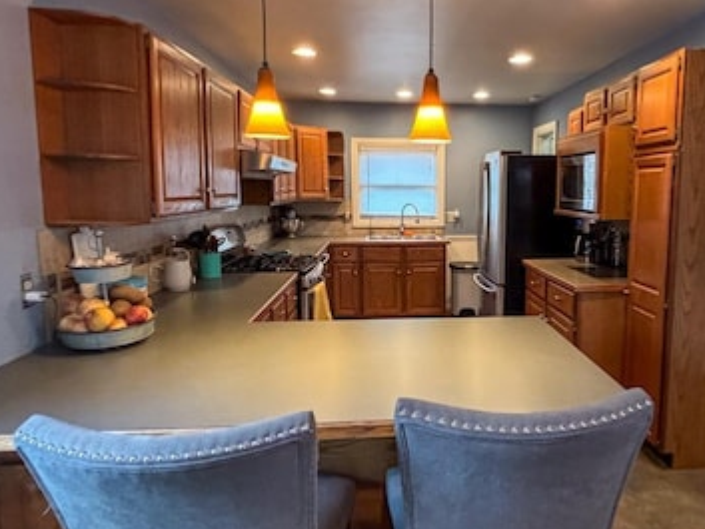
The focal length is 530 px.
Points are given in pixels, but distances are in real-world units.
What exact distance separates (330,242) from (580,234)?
8.98 feet

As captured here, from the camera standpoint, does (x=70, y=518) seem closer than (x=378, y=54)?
Yes

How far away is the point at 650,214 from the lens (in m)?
2.68

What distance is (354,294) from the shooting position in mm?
5874

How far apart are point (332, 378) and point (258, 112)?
114 cm

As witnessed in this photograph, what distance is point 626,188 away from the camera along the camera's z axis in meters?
3.03

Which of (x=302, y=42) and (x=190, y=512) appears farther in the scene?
(x=302, y=42)

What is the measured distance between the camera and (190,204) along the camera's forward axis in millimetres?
2615

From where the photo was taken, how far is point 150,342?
2.15 metres

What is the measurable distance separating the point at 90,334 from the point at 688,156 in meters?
2.71

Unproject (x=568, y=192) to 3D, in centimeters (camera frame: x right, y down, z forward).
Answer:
(166, -55, 381)

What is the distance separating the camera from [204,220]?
4143 mm

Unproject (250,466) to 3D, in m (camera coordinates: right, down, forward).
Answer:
(-0.18, 0.38, 1.06)

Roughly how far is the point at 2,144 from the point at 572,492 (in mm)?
1975

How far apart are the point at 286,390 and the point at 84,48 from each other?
1.51m

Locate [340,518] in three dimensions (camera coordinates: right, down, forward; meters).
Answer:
(-0.02, 0.69, 1.50)

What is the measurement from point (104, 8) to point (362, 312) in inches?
155

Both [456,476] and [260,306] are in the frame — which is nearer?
[456,476]

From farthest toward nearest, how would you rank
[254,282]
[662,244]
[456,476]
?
[254,282] > [662,244] > [456,476]

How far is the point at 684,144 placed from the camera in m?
2.39

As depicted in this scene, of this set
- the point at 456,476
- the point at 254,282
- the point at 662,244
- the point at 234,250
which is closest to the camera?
the point at 456,476

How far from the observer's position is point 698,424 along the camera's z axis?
258 cm

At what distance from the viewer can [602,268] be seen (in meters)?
3.64
